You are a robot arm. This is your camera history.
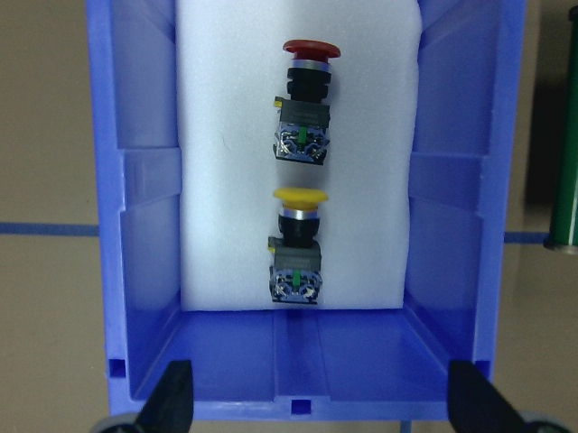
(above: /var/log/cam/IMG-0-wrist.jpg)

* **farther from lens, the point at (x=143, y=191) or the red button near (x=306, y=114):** the red button near (x=306, y=114)
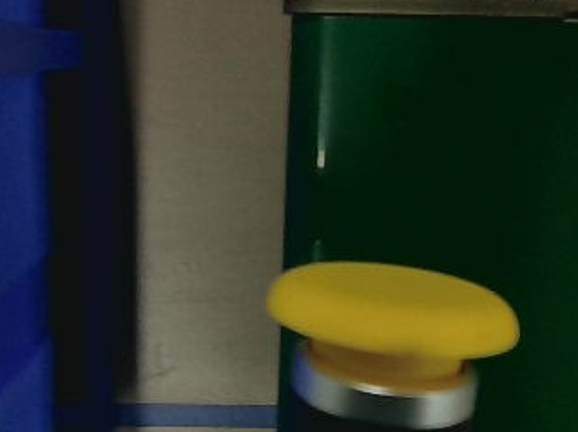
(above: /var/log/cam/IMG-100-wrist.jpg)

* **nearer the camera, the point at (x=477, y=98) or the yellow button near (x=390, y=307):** the yellow button near (x=390, y=307)
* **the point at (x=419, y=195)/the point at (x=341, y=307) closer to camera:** the point at (x=341, y=307)
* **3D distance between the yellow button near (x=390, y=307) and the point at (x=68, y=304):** 21.9 centimeters
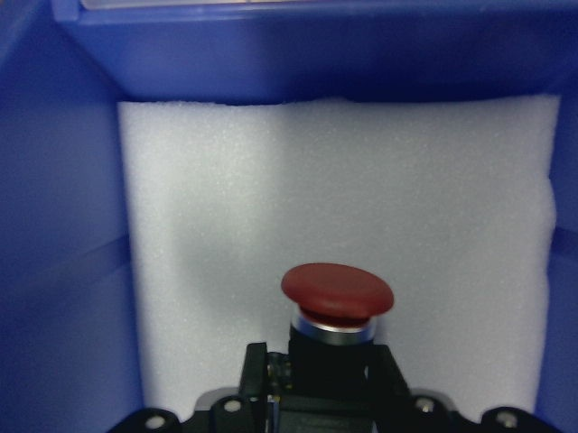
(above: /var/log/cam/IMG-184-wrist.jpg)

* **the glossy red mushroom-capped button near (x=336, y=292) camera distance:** 13.8 centimeters
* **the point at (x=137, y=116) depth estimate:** 16.4 centimeters
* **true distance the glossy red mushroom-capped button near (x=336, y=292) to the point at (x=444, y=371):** 7.8 centimeters
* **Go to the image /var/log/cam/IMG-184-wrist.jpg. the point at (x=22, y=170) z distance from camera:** 11.2 centimeters
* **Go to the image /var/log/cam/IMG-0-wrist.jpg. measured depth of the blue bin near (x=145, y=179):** 23.2 centimeters
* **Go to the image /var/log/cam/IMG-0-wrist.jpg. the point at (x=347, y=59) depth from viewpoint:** 29.5 centimeters
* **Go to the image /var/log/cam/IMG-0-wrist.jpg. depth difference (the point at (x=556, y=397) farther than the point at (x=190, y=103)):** 8.1 centimeters
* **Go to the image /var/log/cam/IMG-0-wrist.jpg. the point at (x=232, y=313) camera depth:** 32.0 centimeters
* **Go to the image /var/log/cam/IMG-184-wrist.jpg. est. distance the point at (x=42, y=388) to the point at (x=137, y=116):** 10.0 centimeters
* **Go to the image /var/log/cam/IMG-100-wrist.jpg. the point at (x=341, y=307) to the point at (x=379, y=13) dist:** 12.5 centimeters
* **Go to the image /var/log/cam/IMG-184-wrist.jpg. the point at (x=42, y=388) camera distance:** 12.0 centimeters
